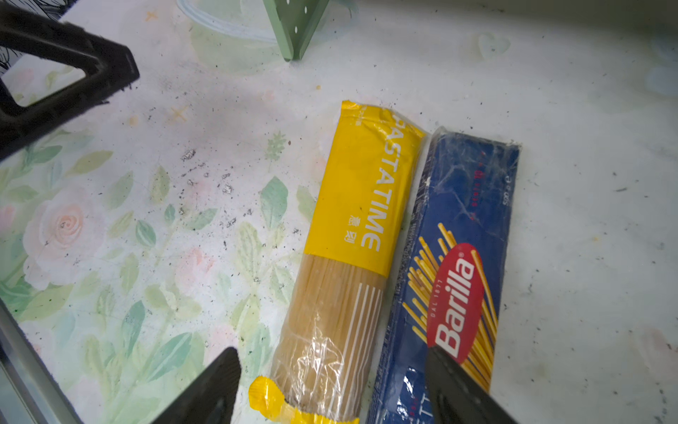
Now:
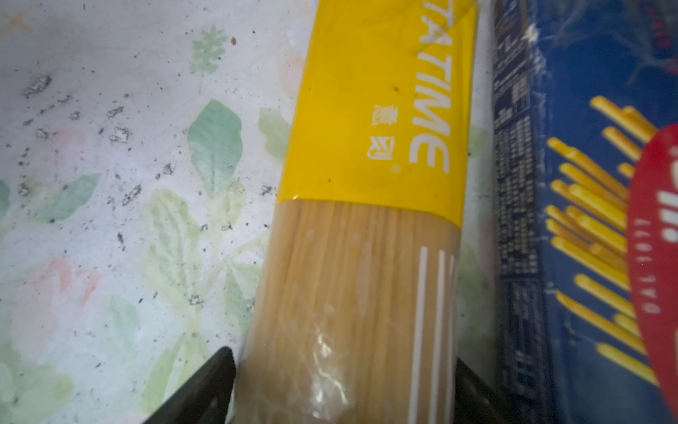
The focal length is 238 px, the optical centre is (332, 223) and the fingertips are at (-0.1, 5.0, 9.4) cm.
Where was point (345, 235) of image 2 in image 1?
[331, 273]
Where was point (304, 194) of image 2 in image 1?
[316, 252]
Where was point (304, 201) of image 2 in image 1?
[316, 256]
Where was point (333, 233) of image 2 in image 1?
[326, 272]
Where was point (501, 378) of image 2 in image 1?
[384, 334]
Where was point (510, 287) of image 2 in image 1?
[393, 299]
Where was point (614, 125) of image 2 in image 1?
[442, 238]
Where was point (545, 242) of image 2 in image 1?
[404, 282]
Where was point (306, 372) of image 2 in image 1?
[311, 325]
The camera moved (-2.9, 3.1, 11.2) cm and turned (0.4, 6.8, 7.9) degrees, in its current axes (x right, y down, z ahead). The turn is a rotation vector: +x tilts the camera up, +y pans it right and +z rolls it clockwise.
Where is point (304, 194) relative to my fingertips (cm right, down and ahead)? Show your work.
Same point in image 1: (316, 252)
Lens distortion: small, but non-square pixels can throw off triangulation
Depth: about 8.8 cm
Right of the camera = (x - centre x) * depth / focal length = (304 - 332) * 8.8 / 238 = -1.0 cm
Down from the camera = (y - centre y) * depth / focal length = (194 - 223) * 8.8 / 238 = -1.1 cm
Offset = (right, down, depth) - fingertips = (-1.0, -1.1, 8.8) - (-0.1, 5.0, 9.4) = (-0.9, -6.1, -0.6) cm
If I closed now, would that point be between the fingertips? no
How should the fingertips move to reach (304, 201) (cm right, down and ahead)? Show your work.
Same point in image 1: (316, 256)
Lens distortion: small, but non-square pixels can throw off triangulation
Depth: about 8.7 cm
Right of the camera = (x - centre x) * depth / focal length = (304 - 332) * 8.7 / 238 = -1.0 cm
Down from the camera = (y - centre y) * depth / focal length = (201 - 223) * 8.7 / 238 = -0.8 cm
Offset = (right, down, depth) - fingertips = (-1.0, -0.8, 8.7) - (-0.1, 5.0, 9.4) = (-0.9, -5.8, -0.7) cm
If I closed now, would that point be between the fingertips? no
